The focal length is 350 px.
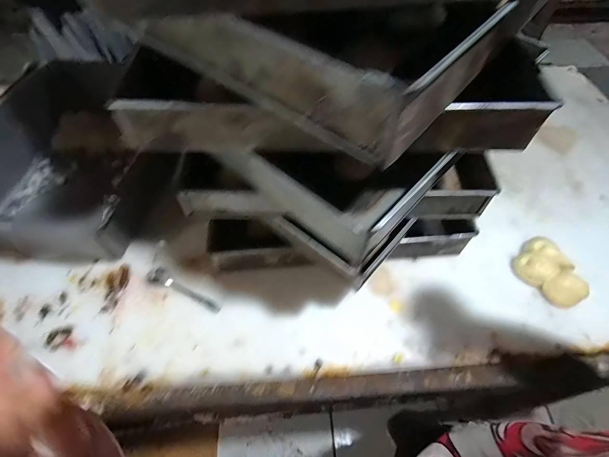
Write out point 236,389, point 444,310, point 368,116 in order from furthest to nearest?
point 444,310
point 236,389
point 368,116

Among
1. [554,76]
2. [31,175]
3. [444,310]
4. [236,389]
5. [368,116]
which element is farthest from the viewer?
[554,76]

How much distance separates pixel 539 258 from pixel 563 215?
0.154m

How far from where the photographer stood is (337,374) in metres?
0.477

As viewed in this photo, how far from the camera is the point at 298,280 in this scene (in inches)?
20.94

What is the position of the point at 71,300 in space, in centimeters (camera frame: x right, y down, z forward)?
(-35.1, 10.8, 52.6)

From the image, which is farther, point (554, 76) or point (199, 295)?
point (554, 76)

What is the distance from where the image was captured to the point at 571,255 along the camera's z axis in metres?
0.584

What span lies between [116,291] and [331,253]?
1.133ft

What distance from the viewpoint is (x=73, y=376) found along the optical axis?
18.17 inches

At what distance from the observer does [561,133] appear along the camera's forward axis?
735mm

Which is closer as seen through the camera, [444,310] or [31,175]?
[444,310]

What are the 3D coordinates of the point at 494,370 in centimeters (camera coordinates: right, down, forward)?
(26.2, 19.5, 48.1)

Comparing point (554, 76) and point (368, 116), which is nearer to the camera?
point (368, 116)

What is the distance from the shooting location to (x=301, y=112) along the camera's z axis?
0.920 ft

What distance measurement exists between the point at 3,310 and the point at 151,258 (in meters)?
0.214

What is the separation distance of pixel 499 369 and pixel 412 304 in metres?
0.140

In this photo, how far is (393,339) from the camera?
19.68 inches

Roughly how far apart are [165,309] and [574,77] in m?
1.025

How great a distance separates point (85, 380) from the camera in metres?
0.459

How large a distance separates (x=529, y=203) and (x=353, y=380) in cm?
44.7

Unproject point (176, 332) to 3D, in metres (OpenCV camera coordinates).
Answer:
(-0.184, 0.149, 0.502)

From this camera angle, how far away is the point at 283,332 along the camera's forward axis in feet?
1.664
